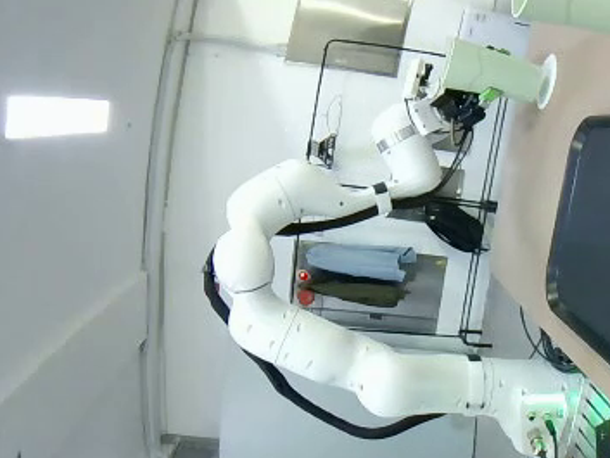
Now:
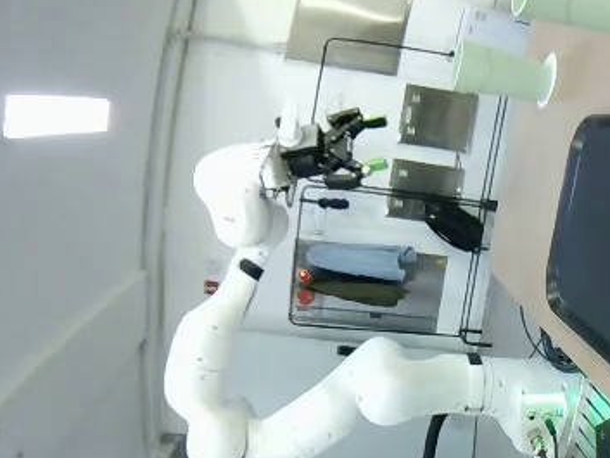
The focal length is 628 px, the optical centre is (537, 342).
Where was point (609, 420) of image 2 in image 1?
[609, 421]
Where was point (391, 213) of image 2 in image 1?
[391, 214]
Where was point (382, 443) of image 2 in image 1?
[382, 444]
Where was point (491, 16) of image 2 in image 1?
[491, 17]
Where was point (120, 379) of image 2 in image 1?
[120, 380]
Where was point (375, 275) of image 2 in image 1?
[375, 276]
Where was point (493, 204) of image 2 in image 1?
[493, 205]
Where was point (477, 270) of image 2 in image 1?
[477, 271]
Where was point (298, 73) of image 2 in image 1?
[298, 74]
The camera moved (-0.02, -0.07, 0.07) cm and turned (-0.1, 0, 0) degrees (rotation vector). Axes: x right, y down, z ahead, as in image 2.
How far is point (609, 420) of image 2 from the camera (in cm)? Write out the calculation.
Same point in image 1: (609, 421)
Lens distortion: small
Without the rotation = (609, 421) rotated by (0.1, 0, 0) degrees = (609, 420)
Disparity in x = 609 − 609 = 0 px, too small to triangulate
Depth by eye ≈ 98.2 cm
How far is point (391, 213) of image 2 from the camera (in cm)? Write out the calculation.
Same point in image 1: (391, 214)
Lens distortion: small
Without the rotation = (391, 214) rotated by (0.1, 0, 0) degrees = (391, 213)
Disparity in x = 391 − 391 = 0 px, too small to triangulate
Depth by eye ≈ 427.7 cm
